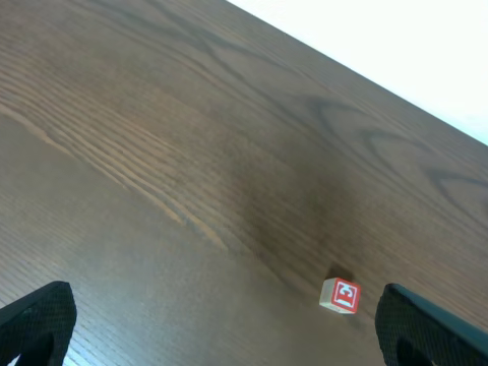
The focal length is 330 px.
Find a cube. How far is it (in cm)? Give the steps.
Pixel: (341, 291)
Opposite edges: (321, 290), (357, 300)
Size in the image = √((357 − 321)² + (300 − 290)²) = 37 px
Real size ≈ 3.9 cm
Distance = focal length × real size / size in the image = 330 × 3.9 / 37 = 34.8 cm
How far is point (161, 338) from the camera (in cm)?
34.2
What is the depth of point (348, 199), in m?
0.433
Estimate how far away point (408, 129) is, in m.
0.492
